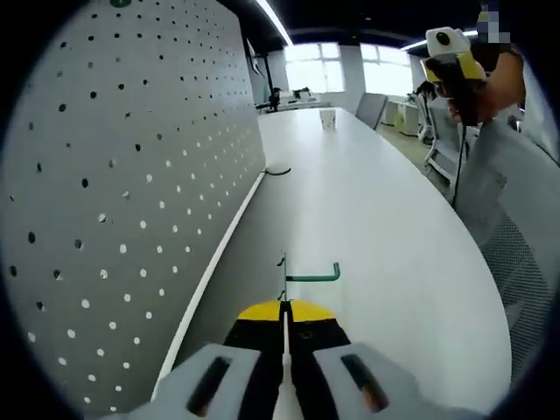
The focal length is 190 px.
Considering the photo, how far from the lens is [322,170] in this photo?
1.225 feet

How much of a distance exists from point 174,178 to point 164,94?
0.081 m

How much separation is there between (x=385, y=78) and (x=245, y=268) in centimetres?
642.0

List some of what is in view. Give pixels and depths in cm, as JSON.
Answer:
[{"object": "pegboard", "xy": [131, 174], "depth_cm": 9.6}, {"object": "green hook", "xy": [308, 277], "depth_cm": 17.4}, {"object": "table", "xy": [376, 227], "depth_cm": 21.4}]

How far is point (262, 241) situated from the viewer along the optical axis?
228 mm

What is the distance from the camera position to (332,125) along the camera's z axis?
681 mm

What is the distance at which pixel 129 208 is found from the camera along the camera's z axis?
0.096 metres

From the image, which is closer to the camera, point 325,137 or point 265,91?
point 325,137

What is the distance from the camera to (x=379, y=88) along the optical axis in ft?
13.585

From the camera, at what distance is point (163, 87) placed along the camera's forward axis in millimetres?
108

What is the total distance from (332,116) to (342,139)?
190 mm

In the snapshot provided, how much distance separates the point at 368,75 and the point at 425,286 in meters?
6.255

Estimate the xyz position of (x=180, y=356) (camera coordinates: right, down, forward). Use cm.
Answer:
(-9.4, 13.2, 11.2)

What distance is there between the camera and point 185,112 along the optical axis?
146mm

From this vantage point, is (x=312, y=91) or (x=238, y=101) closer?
(x=238, y=101)

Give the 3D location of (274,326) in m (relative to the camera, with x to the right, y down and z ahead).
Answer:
(-0.004, 0.054, 0.077)

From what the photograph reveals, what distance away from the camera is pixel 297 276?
178 mm

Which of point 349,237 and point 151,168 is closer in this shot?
point 151,168
